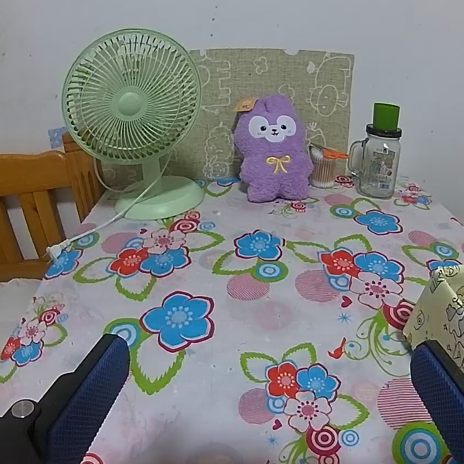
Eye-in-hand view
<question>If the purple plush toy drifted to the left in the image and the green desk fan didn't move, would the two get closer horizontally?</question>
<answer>Yes.</answer>
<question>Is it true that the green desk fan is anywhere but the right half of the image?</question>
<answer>Yes.</answer>
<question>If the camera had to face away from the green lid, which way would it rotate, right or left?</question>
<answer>Left.</answer>
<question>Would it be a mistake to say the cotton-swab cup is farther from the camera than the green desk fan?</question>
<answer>No.</answer>
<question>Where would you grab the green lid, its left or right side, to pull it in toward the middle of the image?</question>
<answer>Left.</answer>
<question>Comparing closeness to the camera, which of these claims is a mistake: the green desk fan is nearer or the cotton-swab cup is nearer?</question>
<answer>The cotton-swab cup is nearer.</answer>
